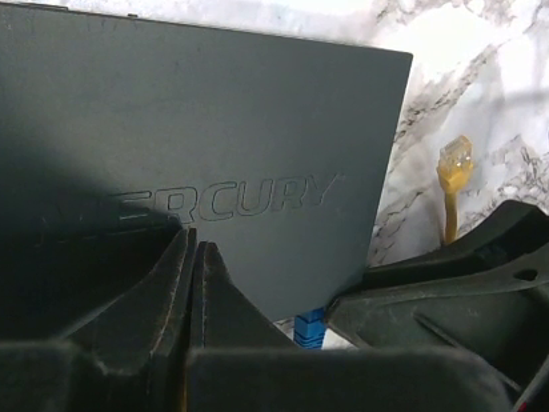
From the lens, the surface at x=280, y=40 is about 149 mm away.
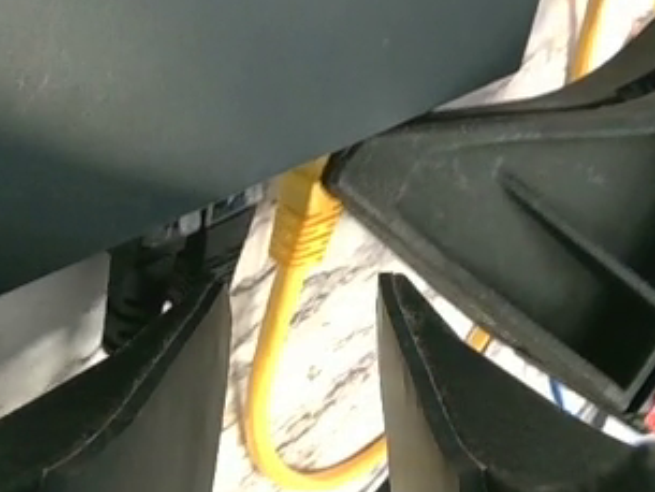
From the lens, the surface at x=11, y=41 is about 81 mm away.
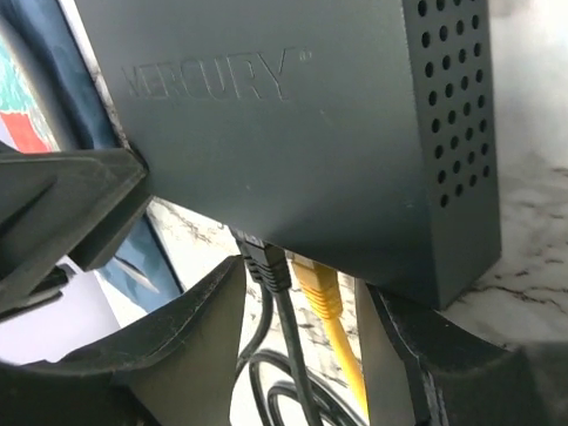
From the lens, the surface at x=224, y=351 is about 117 mm away.
